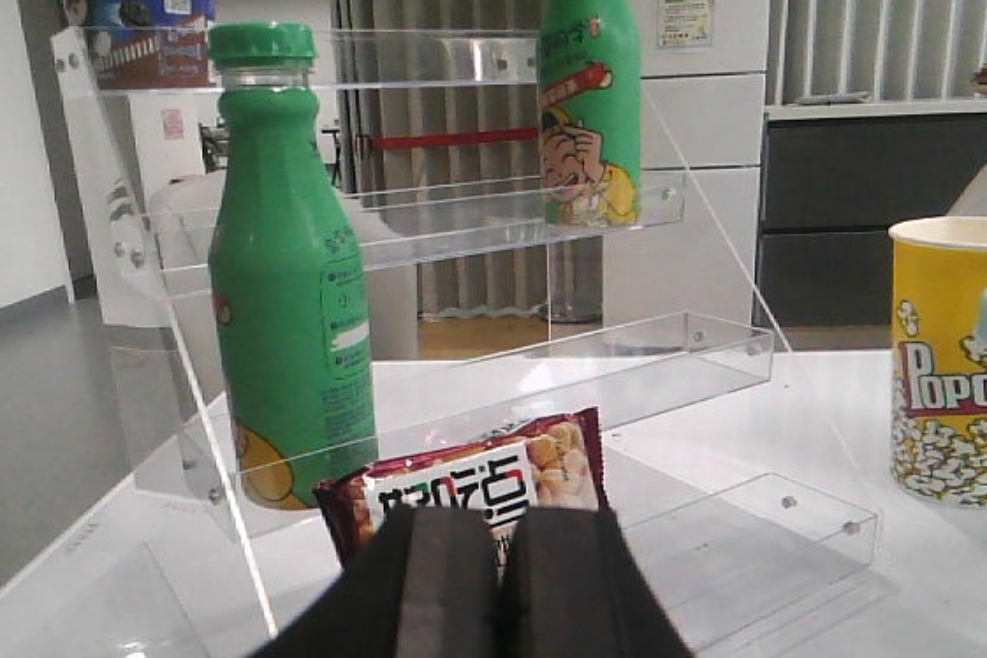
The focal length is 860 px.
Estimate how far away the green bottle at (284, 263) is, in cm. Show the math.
True size ≈ 6.3 cm
Opposite edges: (209, 273), (361, 254)
Apparent size = √((361 - 209)² + (273 - 254)²) = 153 px
Distance from the camera = focal length · true size / apparent size = 860 · 6.3 / 153 = 35.4 cm
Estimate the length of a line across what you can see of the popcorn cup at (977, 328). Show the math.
True size ≈ 20.0 cm
Opposite edges: (977, 217), (977, 505)
Apparent size = 505 - 217 = 288 px
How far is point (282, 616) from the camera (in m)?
0.488
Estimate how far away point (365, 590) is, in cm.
9.1
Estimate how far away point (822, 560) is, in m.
0.520
